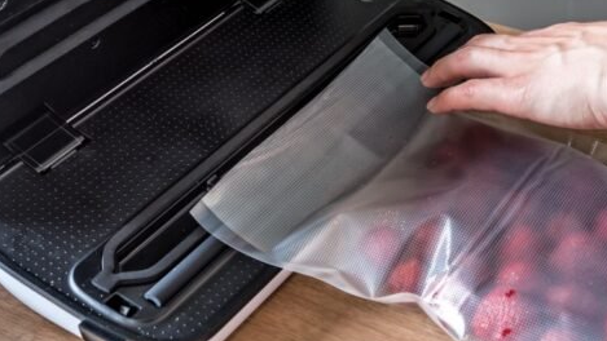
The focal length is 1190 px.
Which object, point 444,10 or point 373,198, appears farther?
point 444,10

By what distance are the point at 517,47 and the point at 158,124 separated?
30 centimetres

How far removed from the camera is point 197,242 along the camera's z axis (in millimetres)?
867

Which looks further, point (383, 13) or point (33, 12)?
point (383, 13)

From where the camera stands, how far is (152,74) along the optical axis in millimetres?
1020

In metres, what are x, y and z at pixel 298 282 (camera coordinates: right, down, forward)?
(0.00, 0.08, 0.89)

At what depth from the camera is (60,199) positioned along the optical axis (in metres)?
0.90

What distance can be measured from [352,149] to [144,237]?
0.19 metres

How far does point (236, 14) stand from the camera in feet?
3.55

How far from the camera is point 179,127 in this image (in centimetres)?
97

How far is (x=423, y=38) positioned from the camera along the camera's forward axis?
41.9 inches

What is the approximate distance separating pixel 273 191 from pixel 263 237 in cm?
4

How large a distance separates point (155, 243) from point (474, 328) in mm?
237

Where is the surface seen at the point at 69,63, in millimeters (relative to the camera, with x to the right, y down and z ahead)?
(-182, -83, 935)

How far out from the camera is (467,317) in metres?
0.82

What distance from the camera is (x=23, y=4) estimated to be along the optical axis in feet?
2.66

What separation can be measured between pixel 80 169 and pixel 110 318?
0.15 m

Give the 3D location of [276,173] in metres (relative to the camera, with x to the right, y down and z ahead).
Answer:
(-0.02, 0.00, 0.92)

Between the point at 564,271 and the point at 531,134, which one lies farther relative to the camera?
the point at 531,134

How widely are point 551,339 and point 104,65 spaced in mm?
424

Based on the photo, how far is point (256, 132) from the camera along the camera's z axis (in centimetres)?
96
